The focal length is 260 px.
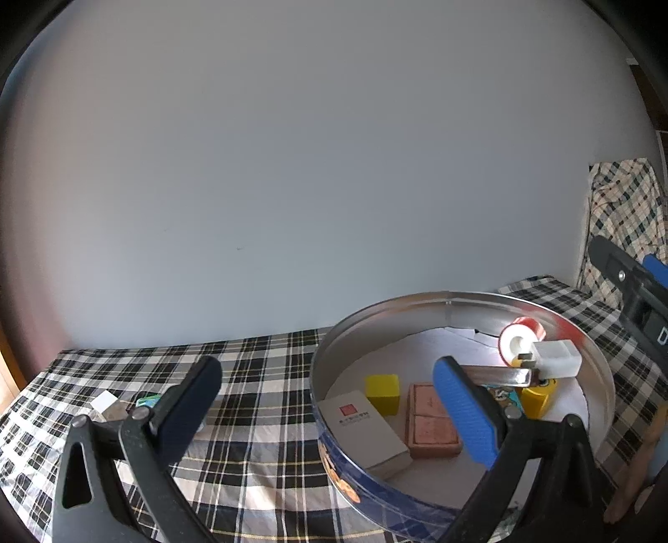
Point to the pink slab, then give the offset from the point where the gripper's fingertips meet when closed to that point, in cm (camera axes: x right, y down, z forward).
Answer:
(431, 422), offset (8.0, 7.0, 3.3)

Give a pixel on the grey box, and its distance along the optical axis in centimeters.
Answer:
(362,431), 15.6 centimeters

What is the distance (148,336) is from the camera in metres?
0.367

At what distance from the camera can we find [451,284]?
40.1 cm

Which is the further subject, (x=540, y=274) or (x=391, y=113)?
(x=540, y=274)

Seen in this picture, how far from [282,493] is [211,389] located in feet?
0.408

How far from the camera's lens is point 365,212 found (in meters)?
0.350

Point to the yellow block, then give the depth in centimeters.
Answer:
(382, 394), 19.5 centimeters

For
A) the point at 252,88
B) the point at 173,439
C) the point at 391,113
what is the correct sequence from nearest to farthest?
the point at 173,439, the point at 252,88, the point at 391,113

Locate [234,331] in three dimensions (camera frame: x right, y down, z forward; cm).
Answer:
(-14.5, 7.2, 37.8)

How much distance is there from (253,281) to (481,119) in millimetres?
472

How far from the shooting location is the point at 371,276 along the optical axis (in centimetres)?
38.0

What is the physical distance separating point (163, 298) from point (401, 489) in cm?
40.4

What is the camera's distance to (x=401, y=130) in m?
0.314

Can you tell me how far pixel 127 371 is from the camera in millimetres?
294

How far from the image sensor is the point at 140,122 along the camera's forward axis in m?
0.261

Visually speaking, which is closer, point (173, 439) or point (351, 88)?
point (173, 439)

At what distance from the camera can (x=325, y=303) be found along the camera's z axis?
38.4 cm

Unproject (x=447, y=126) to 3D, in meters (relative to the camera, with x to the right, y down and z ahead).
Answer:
(0.192, -0.253, 0.315)

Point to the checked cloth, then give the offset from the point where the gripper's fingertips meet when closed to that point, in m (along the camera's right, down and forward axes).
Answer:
[259, 376], offset (-0.082, 0.074, 0.159)

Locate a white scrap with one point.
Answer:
(104, 402)

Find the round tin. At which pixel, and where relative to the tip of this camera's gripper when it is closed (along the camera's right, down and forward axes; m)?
(459, 301), offset (0.166, -0.015, 0.159)

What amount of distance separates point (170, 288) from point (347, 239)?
0.935ft
